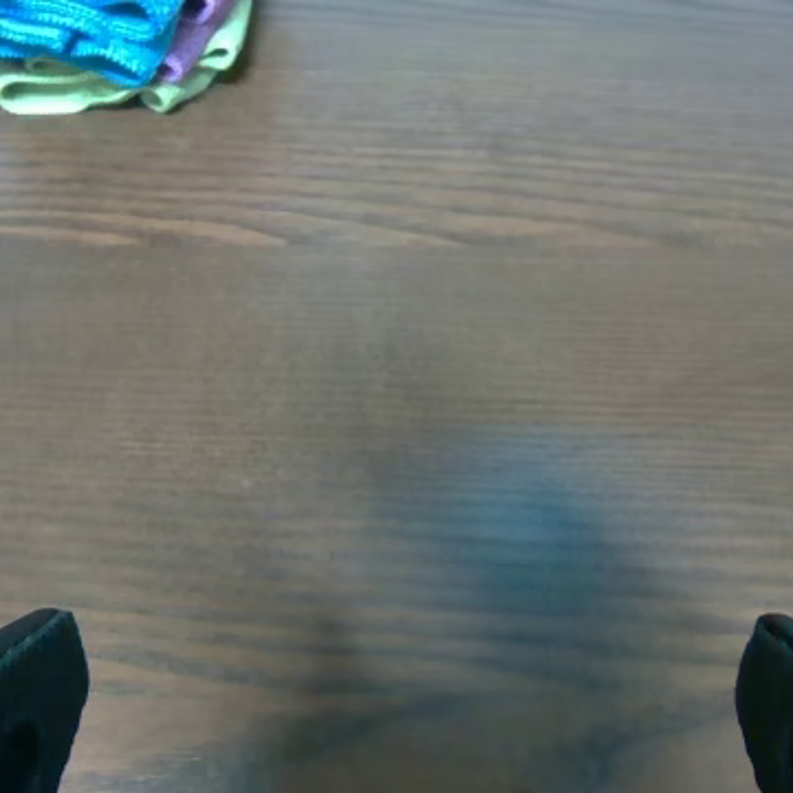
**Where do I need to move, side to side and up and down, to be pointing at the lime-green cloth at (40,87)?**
left by 18 centimetres; up by 6 centimetres

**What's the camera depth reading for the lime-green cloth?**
approximately 34 centimetres

